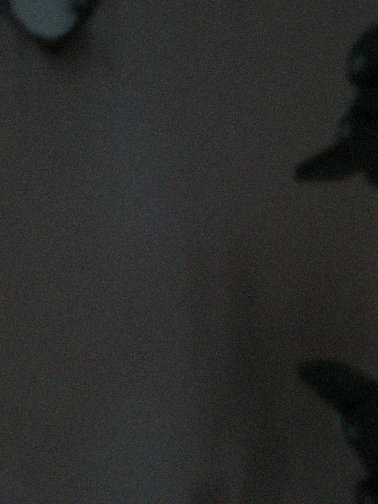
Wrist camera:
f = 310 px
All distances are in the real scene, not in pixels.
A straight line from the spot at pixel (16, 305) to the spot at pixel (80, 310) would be 4.4 inches long.
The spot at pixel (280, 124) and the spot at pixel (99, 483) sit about 30.2 inches from each other.
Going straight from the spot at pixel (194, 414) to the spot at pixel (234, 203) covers 16.4 inches.
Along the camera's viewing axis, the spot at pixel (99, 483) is 22.5 inches out.
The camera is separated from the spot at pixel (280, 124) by 23.0 inches.
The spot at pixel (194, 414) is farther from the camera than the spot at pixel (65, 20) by 5.0 inches.
